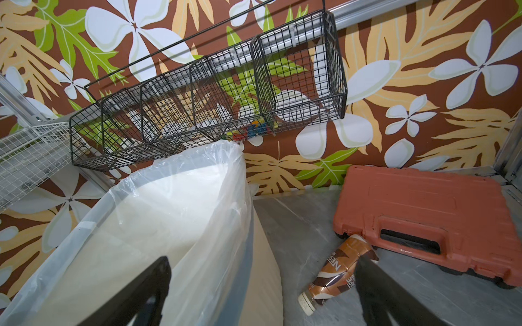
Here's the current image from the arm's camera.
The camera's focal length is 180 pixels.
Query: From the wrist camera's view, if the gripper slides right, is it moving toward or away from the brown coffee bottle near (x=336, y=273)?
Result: toward
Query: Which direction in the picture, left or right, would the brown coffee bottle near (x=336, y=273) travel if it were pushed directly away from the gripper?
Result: right
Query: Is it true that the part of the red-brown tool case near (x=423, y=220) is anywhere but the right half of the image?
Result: no
